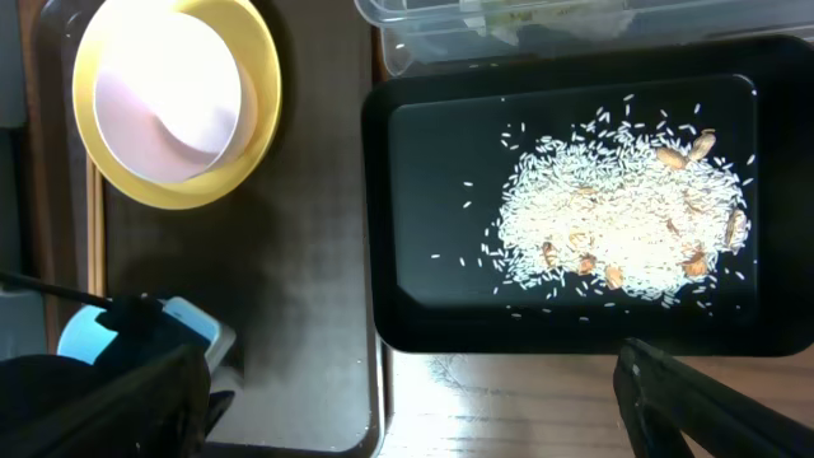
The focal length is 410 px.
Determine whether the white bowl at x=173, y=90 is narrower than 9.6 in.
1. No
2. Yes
2. Yes
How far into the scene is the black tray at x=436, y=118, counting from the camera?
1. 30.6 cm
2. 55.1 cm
1. 30.6 cm
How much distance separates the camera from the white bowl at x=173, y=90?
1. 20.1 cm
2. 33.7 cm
2. 33.7 cm
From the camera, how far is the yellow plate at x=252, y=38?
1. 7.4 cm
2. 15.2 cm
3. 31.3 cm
3. 31.3 cm
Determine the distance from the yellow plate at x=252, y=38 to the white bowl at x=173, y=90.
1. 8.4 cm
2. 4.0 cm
1. 8.4 cm
